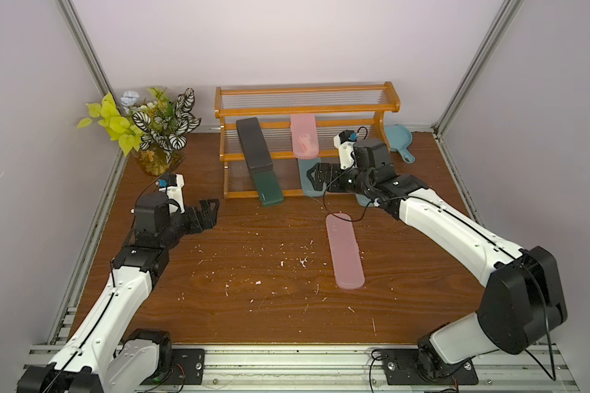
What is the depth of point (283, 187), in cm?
106.6
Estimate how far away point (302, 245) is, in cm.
93.9
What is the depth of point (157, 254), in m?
0.606
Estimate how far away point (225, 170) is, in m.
1.058
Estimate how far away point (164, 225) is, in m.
0.651
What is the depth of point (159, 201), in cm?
64.2
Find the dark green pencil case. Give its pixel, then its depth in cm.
(269, 190), 103.0 cm
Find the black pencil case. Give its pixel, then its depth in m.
(258, 157), 0.942 m
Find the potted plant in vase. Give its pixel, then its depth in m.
(151, 130), 0.880 m
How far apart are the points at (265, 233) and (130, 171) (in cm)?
51.6
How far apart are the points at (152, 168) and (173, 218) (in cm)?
43.0
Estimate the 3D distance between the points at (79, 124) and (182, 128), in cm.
28.8
